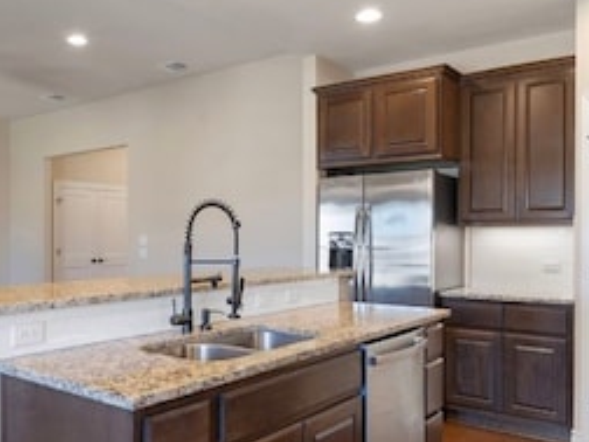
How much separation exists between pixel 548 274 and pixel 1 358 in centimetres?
393

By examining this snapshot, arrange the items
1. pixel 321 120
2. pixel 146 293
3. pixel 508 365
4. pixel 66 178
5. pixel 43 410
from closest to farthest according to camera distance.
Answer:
pixel 43 410 → pixel 146 293 → pixel 508 365 → pixel 321 120 → pixel 66 178

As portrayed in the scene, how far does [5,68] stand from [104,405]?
470 cm

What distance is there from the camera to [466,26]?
4.40 m

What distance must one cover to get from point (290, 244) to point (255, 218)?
17.1 inches

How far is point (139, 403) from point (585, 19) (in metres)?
3.50

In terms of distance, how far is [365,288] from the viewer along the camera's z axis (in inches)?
177

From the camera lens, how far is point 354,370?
7.99 feet

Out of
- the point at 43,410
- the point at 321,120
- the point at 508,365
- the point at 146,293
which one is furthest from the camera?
the point at 321,120

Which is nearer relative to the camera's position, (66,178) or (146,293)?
(146,293)

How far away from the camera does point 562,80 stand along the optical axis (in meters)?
4.23

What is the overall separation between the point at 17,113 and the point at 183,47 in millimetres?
3334

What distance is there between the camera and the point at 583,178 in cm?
376

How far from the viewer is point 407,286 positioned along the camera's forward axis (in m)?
4.39

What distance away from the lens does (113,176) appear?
322 inches

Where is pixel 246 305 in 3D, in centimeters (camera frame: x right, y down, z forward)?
(-25, 41, 288)

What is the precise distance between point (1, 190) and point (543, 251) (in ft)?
20.9

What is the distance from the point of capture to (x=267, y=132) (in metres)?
5.24

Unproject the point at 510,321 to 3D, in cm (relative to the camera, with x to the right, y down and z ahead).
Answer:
(140, 68, 418)

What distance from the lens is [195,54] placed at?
5.08 meters

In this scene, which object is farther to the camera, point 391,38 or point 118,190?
point 118,190

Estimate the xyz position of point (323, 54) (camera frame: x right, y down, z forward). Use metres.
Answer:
(0.20, -1.34, 5.00)
